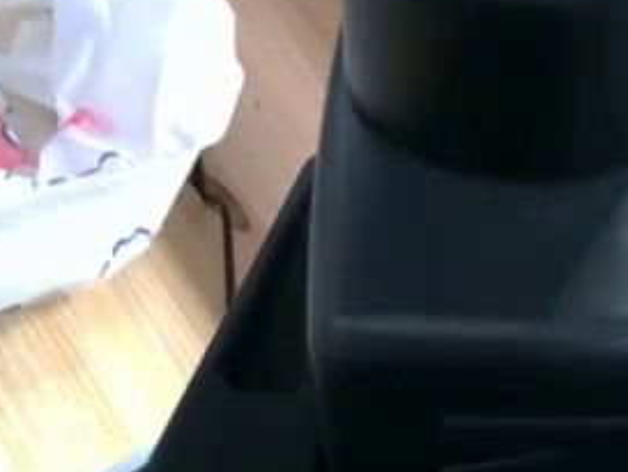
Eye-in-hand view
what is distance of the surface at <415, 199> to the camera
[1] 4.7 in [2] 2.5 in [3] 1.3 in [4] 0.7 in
2
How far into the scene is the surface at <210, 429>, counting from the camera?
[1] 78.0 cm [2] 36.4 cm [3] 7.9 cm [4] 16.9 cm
3
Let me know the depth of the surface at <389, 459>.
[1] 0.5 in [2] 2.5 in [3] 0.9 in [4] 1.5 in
2
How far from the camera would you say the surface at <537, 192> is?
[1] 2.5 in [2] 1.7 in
1
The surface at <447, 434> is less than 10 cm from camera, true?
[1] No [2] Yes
2
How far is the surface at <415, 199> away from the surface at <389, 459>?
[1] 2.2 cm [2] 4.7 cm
1
